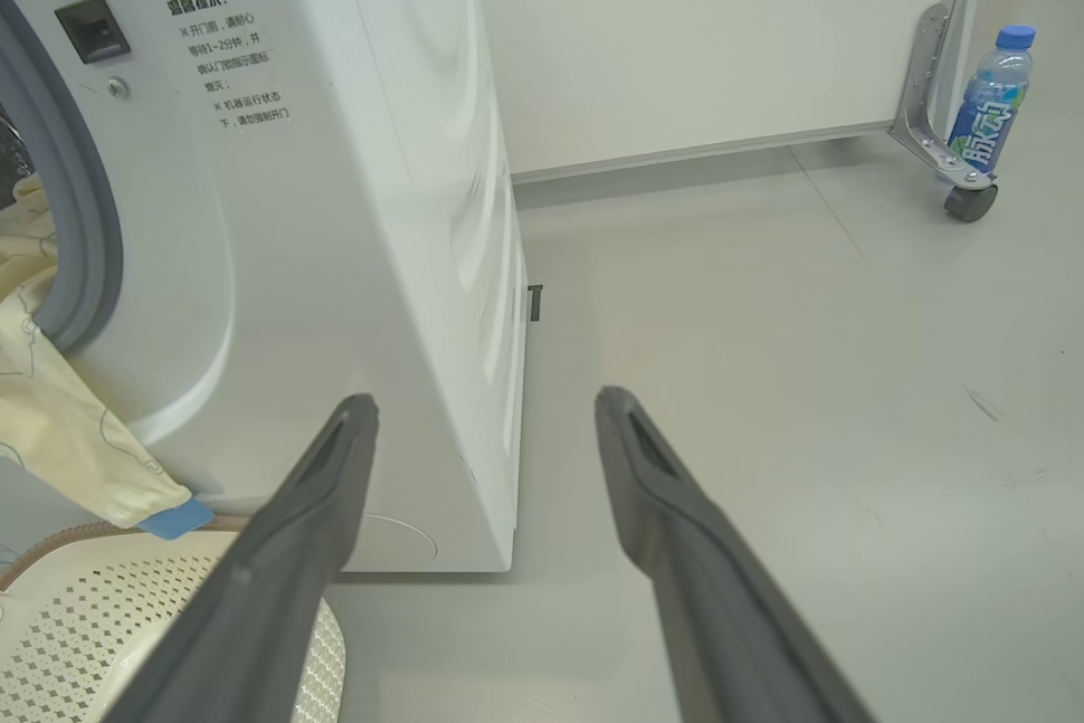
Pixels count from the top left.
The actual length of the blue bottle at (998, 84) is close to one hundred seventy-six millimetres.
Of the washing machine at (234, 84) and the basket at (94, 590), the camera is closer to the washing machine.
